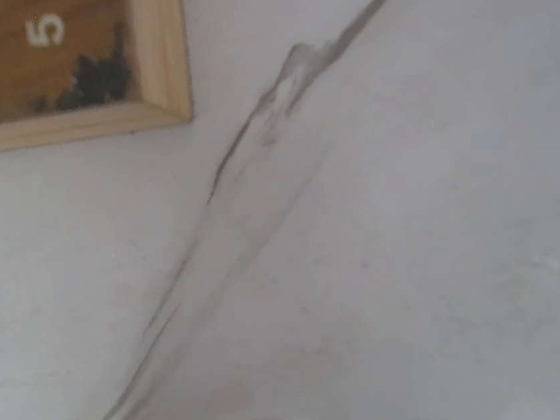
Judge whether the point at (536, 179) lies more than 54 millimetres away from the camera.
Yep.
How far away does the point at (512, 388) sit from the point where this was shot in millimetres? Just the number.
88
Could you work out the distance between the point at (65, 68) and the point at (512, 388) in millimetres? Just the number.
90
